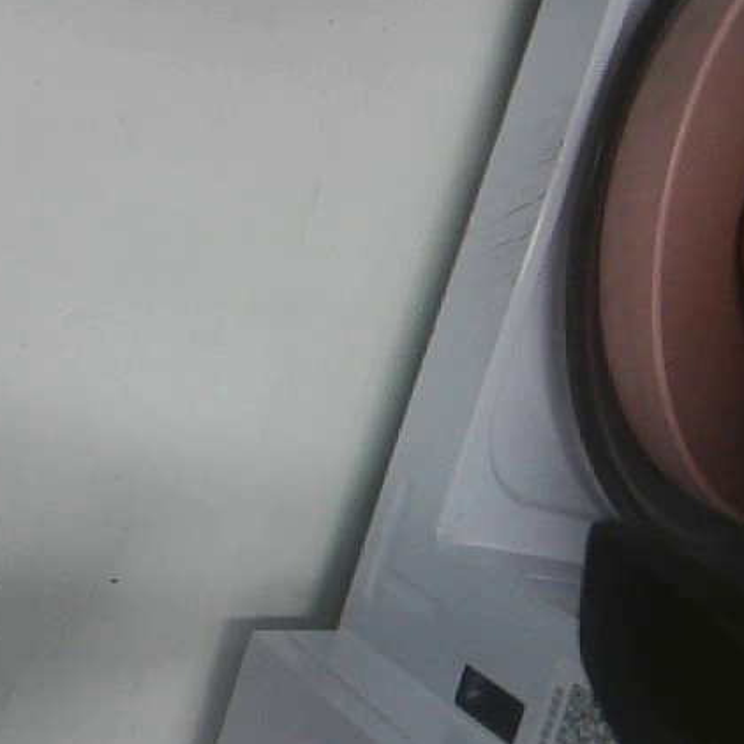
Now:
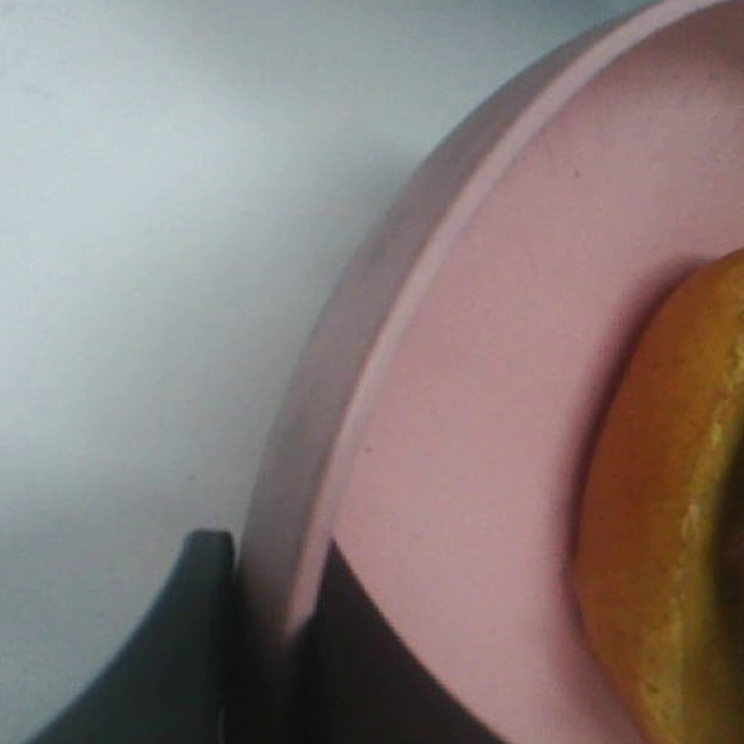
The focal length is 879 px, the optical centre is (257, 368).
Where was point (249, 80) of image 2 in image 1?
out of view
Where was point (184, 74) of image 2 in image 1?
out of view
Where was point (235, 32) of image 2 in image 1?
out of view
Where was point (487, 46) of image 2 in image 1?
out of view
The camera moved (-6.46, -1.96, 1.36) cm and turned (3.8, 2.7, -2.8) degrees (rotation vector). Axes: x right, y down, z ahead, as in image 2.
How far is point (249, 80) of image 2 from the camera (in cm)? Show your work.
Same point in image 1: out of view, so can't triangulate
Depth by eye ≈ 20.3 cm
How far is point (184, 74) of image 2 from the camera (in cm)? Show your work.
Same point in image 1: out of view, so can't triangulate
Depth by eye ≈ 19.3 cm
